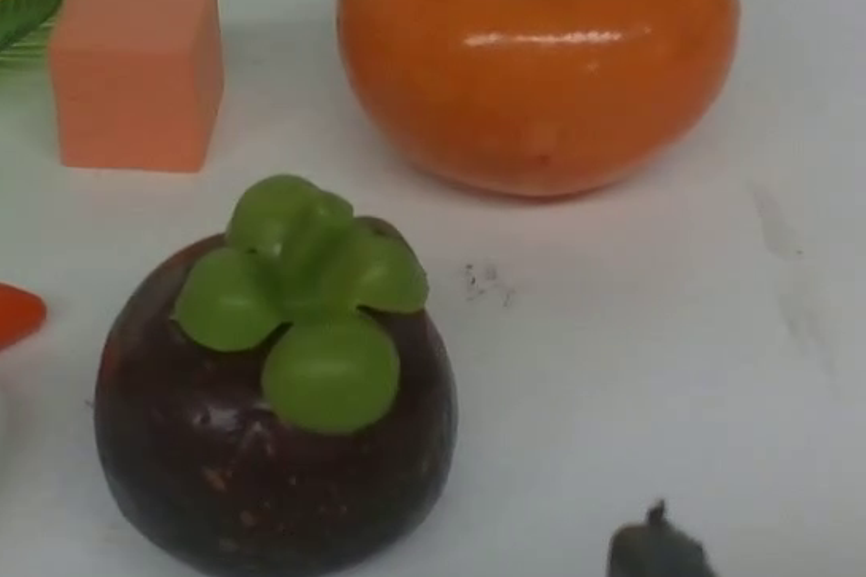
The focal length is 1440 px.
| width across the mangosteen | 0.06 meters. |
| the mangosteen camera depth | 0.22 meters. |
